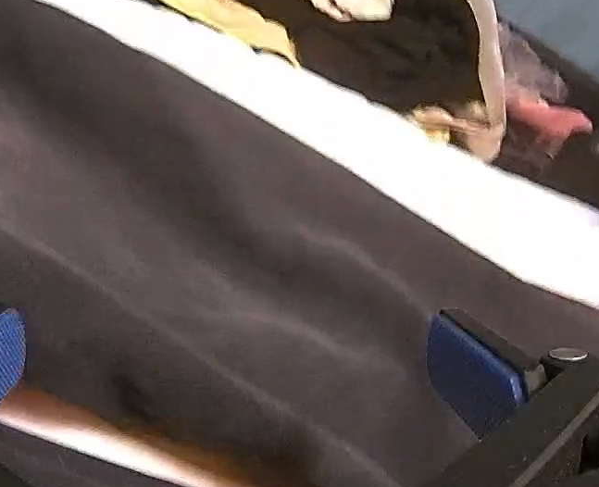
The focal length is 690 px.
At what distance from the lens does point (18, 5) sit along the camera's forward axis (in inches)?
10.91

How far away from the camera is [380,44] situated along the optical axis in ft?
3.451

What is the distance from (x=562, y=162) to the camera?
113.1 centimetres

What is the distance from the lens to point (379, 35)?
1048 millimetres

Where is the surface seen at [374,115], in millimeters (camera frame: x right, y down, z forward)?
(65, -108, 586)

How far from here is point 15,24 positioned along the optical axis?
27.6cm

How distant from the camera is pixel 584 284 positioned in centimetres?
57.3

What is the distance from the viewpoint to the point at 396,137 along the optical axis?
0.576 metres

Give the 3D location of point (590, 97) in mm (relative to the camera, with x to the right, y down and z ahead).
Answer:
(799, -372, 1746)

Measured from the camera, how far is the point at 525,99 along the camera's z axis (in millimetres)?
1488

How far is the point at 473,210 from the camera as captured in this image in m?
0.551

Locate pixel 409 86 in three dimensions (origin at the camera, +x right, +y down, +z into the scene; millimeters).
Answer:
(183, -253, 1110)
